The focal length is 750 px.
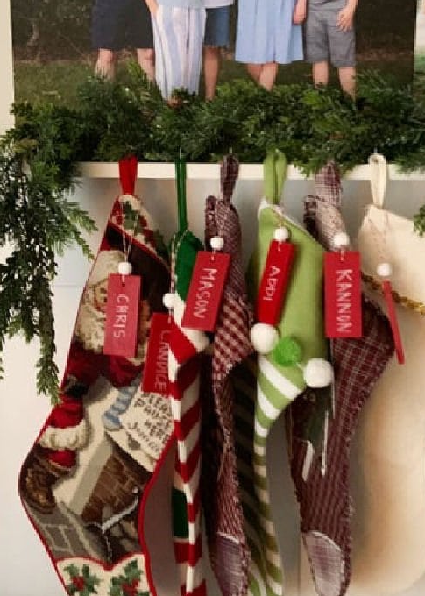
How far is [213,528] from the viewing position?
41.7 inches

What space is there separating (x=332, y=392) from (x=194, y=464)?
21 centimetres

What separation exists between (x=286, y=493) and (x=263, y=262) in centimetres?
39

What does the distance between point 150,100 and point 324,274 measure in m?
0.33

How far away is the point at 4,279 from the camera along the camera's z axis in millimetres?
966

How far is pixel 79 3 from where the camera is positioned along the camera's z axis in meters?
1.04

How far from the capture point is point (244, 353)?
953mm

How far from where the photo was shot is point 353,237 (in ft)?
3.56

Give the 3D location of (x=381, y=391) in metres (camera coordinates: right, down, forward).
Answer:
(0.23, 0.13, 1.04)

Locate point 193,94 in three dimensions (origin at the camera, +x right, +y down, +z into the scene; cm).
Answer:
(-3, -28, 105)

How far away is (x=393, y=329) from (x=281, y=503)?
0.36 meters

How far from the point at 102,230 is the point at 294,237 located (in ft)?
0.99

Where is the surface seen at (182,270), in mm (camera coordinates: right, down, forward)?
(-38, -36, 976)

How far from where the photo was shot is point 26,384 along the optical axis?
1170 mm

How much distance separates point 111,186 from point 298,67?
31cm

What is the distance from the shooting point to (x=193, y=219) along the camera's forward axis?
1.10m

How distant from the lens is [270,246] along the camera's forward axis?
96cm

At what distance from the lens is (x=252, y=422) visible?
3.50ft
